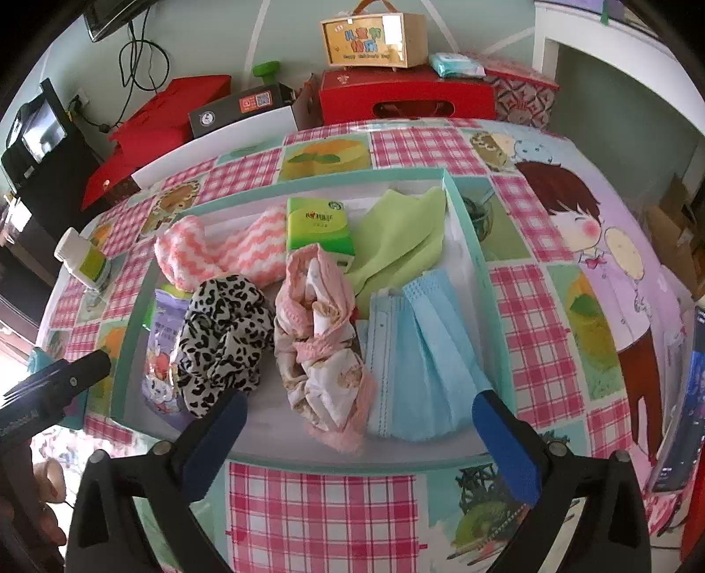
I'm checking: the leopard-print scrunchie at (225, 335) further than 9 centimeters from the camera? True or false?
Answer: True.
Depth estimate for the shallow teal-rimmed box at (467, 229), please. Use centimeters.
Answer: 18.0 centimeters.
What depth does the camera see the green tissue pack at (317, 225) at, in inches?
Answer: 7.4 inches.
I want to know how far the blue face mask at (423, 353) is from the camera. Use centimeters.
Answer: 14.0 centimeters.
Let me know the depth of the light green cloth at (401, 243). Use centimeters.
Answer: 19.5 centimeters.
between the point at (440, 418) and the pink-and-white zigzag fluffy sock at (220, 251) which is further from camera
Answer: The pink-and-white zigzag fluffy sock at (220, 251).
